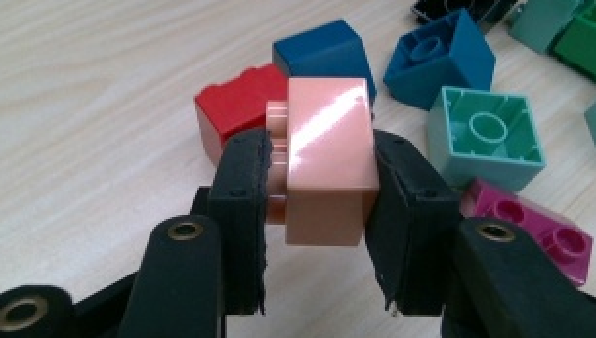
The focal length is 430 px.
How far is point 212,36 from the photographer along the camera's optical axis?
202 millimetres

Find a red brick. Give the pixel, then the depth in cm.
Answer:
(227, 110), 13.8 cm

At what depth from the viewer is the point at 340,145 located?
0.309 feet

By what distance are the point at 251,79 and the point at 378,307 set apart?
0.086 metres

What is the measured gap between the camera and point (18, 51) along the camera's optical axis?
0.190 metres

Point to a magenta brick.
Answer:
(540, 237)

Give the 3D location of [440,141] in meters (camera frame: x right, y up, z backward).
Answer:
(0.051, 0.010, -0.155)

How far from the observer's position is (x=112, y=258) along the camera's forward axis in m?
0.142

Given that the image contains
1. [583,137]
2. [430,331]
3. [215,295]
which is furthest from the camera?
[583,137]

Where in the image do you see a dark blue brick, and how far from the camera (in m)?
(325,53), 0.156 m

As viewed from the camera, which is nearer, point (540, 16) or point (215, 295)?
point (215, 295)

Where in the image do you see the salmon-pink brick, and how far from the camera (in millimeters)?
(331, 153), 93 millimeters

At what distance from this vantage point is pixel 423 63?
0.167 meters

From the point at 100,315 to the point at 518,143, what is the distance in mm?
147

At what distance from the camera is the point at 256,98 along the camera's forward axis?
0.463ft

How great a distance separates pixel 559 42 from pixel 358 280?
14.9 centimetres

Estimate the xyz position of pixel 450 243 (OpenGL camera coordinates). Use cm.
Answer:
(2.6, -1.3, -7.6)

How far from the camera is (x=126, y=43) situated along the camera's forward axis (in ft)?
0.644

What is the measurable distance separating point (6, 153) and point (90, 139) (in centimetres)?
3.2

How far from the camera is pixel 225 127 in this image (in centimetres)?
13.4

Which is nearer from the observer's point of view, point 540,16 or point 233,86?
point 233,86

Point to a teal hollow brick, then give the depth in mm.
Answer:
(485, 135), 160 mm
